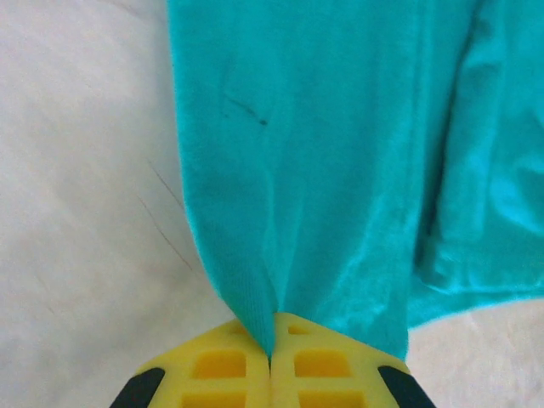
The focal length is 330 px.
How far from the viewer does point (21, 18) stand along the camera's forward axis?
0.077m

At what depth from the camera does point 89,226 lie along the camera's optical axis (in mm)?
89

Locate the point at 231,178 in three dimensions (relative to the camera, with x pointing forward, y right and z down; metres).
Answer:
(0.098, -0.010, -0.008)

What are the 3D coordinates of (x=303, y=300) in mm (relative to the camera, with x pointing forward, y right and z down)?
(113, 12, 32)

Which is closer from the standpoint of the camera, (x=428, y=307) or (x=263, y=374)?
(x=263, y=374)

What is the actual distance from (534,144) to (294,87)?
0.416 feet

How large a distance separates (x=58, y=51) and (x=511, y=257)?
0.642 ft

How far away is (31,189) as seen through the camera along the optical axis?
0.083 metres

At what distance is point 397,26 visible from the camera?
0.114 meters

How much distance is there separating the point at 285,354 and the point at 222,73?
74 mm

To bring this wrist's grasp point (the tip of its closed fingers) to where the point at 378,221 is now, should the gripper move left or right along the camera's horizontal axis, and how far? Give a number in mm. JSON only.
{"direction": "right", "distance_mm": 40}

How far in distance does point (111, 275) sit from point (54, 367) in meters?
0.029

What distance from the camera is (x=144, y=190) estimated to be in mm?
93

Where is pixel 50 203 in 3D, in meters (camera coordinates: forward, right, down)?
(0.085, -0.056, 0.000)

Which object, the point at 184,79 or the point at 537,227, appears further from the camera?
the point at 537,227

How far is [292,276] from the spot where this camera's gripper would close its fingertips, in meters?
0.023

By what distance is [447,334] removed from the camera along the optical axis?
161mm

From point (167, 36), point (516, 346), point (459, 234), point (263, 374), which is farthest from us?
point (516, 346)

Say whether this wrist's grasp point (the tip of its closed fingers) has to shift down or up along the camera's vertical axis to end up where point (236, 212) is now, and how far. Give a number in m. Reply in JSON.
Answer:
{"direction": "up", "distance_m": 0.033}

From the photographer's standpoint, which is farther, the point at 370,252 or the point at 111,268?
the point at 370,252

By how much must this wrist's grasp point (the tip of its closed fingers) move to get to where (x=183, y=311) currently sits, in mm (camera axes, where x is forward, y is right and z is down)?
(11, -27, -2)

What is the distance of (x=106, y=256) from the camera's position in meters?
0.092

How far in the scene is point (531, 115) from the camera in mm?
152

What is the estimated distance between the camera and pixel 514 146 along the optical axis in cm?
15.2

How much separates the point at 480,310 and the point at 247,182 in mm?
148

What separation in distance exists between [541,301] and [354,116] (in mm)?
175

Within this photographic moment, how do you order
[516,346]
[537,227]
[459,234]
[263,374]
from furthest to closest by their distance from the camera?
[516,346], [537,227], [459,234], [263,374]
